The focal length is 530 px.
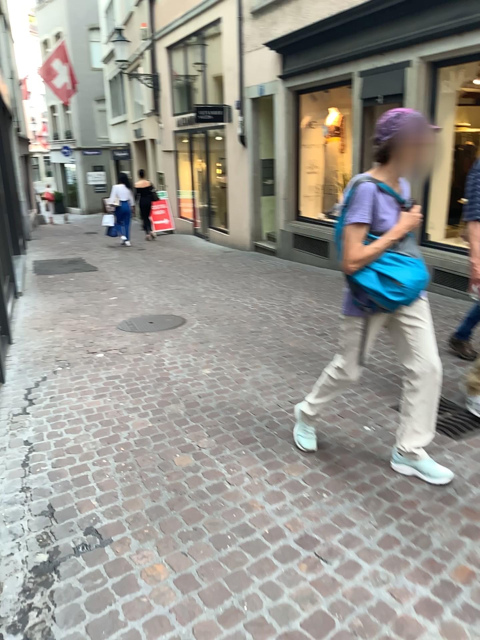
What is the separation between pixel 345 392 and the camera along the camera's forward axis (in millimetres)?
3482

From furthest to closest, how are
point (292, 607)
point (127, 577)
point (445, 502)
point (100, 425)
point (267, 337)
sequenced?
point (267, 337), point (100, 425), point (445, 502), point (127, 577), point (292, 607)

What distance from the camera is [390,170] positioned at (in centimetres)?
222

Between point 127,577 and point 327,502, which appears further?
point 327,502

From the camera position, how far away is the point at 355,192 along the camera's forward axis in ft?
7.44

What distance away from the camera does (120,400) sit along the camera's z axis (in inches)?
139

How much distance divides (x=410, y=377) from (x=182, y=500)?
1.19m

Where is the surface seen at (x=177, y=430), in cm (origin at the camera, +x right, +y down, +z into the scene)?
(-36, 68, 308)

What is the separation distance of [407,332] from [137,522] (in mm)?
1458

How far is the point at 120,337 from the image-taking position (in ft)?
15.9

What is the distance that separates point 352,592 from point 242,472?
0.88 metres

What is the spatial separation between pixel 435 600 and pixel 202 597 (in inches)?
31.1

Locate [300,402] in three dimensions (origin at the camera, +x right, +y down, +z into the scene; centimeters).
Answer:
(34, 50, 300)

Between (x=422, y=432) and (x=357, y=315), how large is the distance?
0.66 meters

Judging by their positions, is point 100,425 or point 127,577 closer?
point 127,577

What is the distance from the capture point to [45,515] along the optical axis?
2336 millimetres

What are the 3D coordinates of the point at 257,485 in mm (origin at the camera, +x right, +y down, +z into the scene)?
(87, 811, 2510)

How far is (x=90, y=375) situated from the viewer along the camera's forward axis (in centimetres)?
398

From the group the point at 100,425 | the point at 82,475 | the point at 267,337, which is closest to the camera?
the point at 82,475

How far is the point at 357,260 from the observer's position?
2.27 m

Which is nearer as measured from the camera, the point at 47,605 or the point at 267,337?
the point at 47,605

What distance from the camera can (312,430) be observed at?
289cm

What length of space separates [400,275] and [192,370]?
2.11 m
